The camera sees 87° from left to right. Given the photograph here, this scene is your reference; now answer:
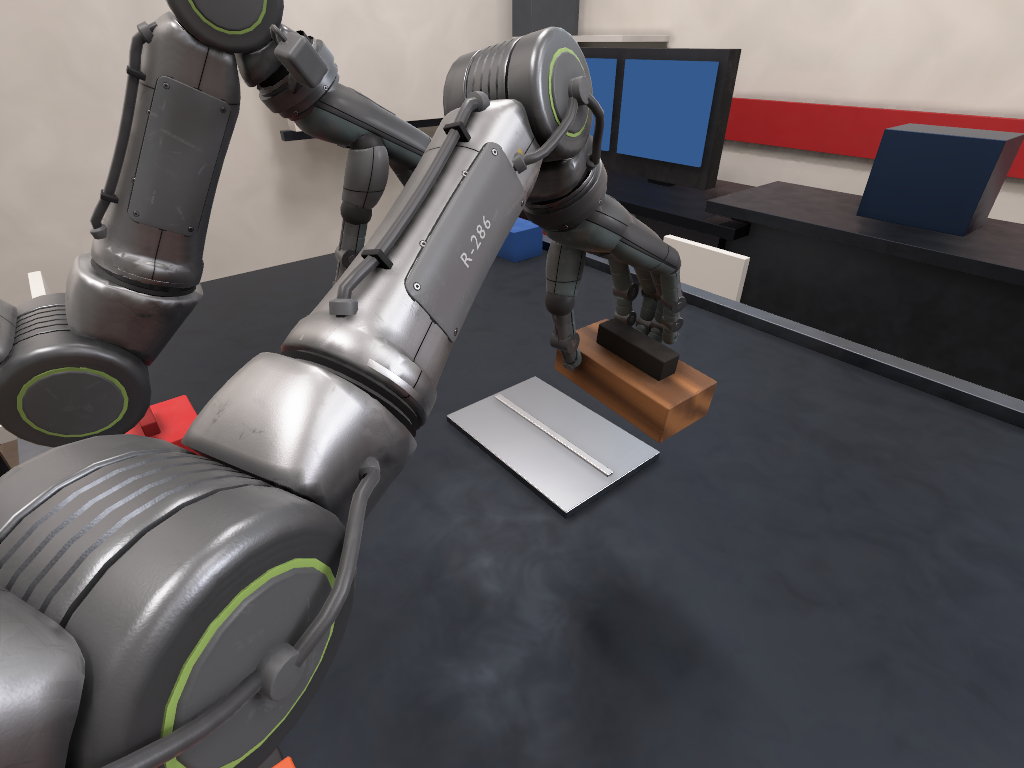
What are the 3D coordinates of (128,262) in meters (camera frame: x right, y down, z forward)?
(-0.291, -0.092, 0.411)

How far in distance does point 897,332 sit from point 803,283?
31.8 cm

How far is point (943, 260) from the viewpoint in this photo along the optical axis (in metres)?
1.479

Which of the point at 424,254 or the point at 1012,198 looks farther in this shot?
the point at 1012,198

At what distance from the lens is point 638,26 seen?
10.362 ft

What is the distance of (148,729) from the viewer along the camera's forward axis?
143 mm

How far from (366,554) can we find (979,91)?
286.1cm

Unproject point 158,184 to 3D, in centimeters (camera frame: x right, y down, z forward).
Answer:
(-26.0, -14.7, 39.9)

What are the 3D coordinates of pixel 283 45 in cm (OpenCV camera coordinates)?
(-13.8, -20.5, 32.9)

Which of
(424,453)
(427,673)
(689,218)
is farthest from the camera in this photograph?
(689,218)

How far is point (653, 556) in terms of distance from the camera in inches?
23.99

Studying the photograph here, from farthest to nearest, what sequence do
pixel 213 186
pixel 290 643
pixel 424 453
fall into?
1. pixel 424 453
2. pixel 213 186
3. pixel 290 643

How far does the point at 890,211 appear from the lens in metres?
1.705

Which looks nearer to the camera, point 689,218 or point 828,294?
point 828,294

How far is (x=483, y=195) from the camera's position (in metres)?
0.289

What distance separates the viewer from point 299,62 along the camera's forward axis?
33.0 cm

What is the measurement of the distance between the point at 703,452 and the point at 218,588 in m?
0.705

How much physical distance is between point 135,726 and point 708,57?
2.476 metres

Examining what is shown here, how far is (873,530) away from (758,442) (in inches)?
7.13

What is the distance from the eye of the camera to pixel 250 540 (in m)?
0.162

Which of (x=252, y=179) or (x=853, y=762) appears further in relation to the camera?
(x=252, y=179)

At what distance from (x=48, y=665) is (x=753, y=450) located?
30.75 inches

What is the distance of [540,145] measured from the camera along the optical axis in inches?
12.80
